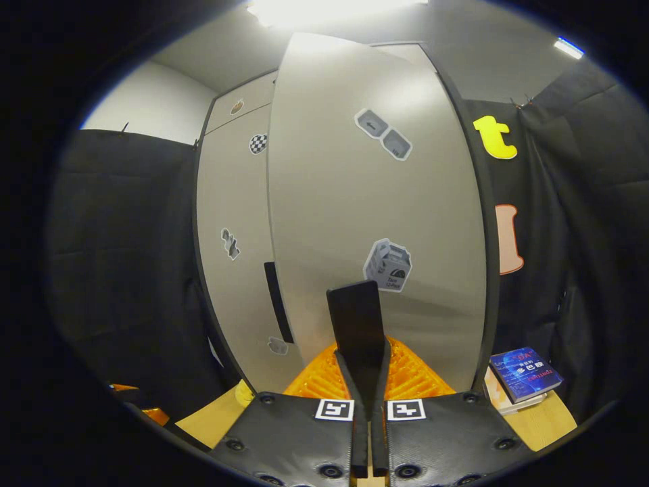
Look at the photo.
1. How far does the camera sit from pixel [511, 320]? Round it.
63 cm
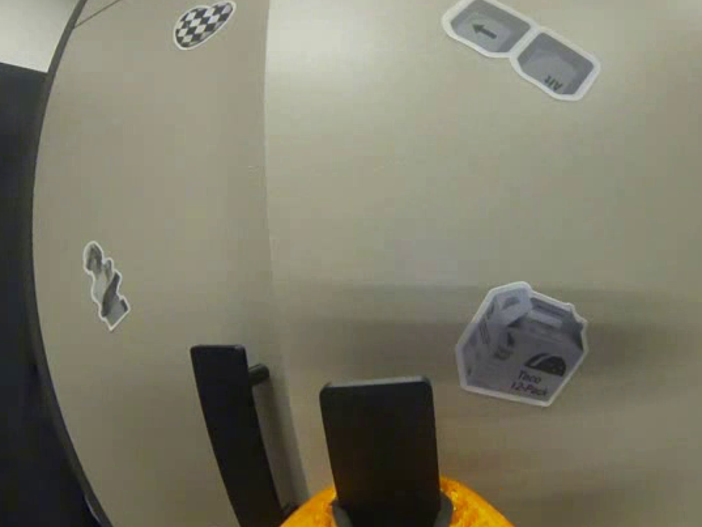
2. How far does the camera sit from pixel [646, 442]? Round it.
13 cm
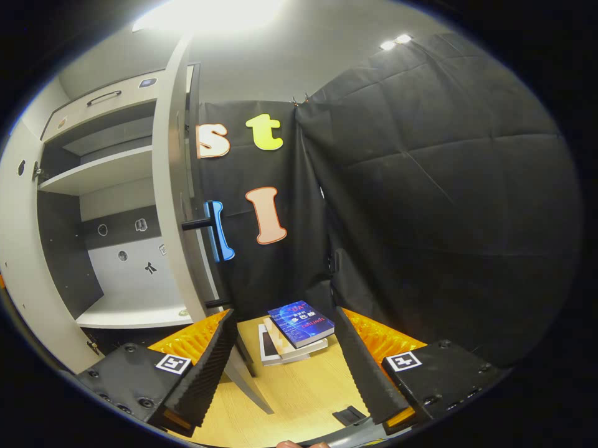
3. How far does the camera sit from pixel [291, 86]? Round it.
110 cm
